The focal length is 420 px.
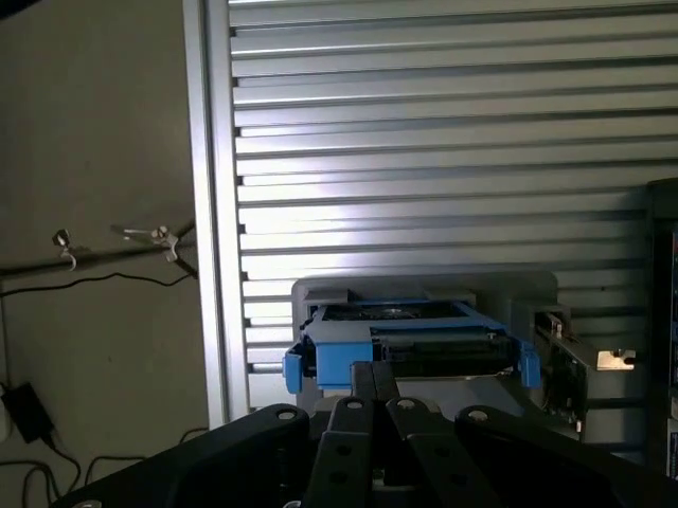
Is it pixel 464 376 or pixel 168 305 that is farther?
pixel 168 305

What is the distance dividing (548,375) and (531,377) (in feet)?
0.470

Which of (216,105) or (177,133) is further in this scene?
(177,133)

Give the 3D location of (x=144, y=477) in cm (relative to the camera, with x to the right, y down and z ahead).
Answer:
(-3.7, 4.2, 7.8)

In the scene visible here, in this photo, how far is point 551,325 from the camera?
0.957ft

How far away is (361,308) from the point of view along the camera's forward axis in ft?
0.999

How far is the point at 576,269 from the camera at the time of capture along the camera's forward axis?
34.2 centimetres

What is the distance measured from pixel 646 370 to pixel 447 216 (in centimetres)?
20.8

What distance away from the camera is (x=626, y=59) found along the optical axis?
12.86 inches

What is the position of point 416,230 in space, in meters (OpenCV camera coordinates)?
(0.065, -0.024, 0.346)

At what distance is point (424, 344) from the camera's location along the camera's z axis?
19.8 cm

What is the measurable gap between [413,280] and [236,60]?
23.5cm

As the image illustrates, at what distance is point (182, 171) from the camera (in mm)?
1236

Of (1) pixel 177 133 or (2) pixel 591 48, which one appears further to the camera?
(1) pixel 177 133

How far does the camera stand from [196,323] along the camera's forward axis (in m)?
1.267

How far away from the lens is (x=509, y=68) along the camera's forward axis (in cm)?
33.2

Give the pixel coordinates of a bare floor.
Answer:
(95, 126)

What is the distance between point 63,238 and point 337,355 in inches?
20.74
